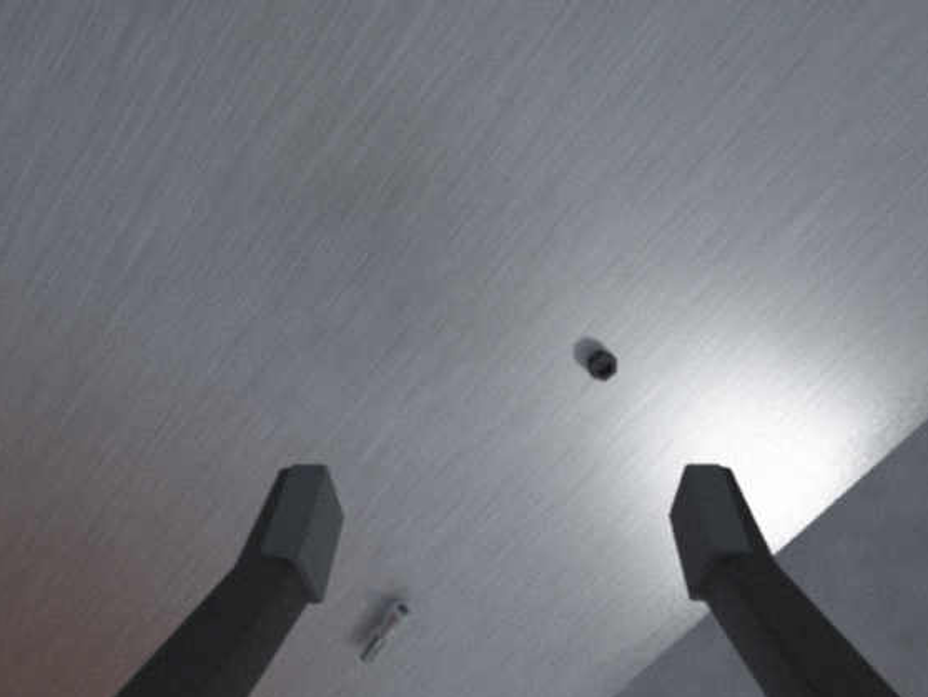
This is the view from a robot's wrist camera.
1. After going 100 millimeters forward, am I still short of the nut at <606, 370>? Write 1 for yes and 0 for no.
0
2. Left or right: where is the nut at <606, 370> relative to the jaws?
right
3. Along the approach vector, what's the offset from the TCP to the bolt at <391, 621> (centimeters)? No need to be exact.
3 centimeters
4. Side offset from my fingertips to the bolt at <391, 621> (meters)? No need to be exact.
left 0.05 meters
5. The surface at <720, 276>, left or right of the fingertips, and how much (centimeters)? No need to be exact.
right 8 centimeters
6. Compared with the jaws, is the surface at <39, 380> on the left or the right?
left
